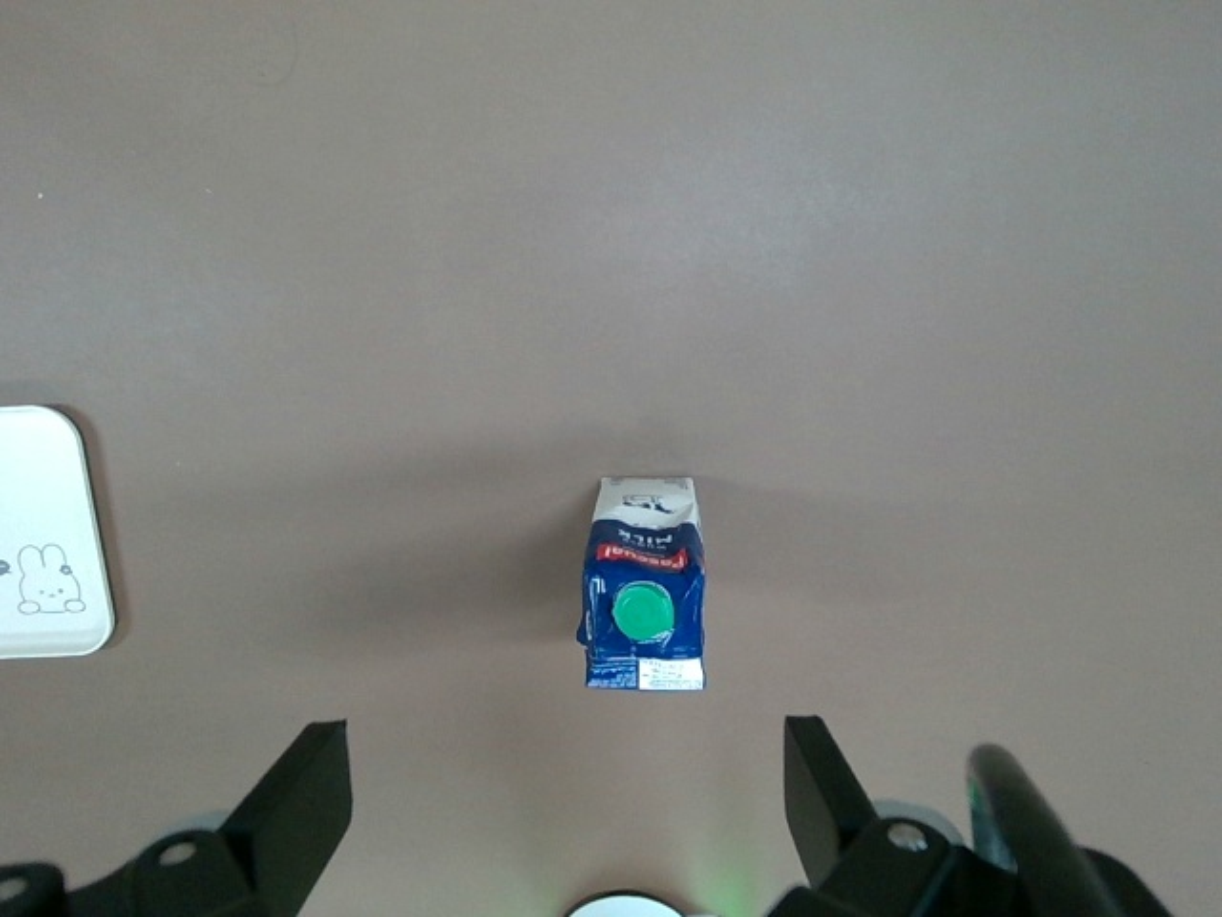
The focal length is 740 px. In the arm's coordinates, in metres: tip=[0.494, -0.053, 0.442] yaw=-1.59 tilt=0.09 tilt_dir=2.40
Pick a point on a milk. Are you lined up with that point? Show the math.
Milk: at (646, 583)
Where the gripper would land: (628, 436)
Error right in the picture ≈ 0.016 m
Error up in the picture ≈ -0.058 m
Picture right, in the arm's axes = (cos(yaw), sin(yaw)) = (cos(-1.59), sin(-1.59)) = (-0.019, -1.000)
Picture up, in the arm's axes = (-sin(yaw), cos(yaw)) = (1.000, -0.019)
Move = error right × picture right + error up × picture up = 0.016 × (-0.019, -1.000) + (-0.058) × (1.000, -0.019) = (-0.058, -0.015) m
New position = tip + move = (0.494, -0.053) + (-0.058, -0.015) = (0.436, -0.068) m
Distance to move = √((-0.058)² + (-0.015)²) = 0.060 m
Lined up (within 0.02 m)? 0.060 ≥ 0.02, so no
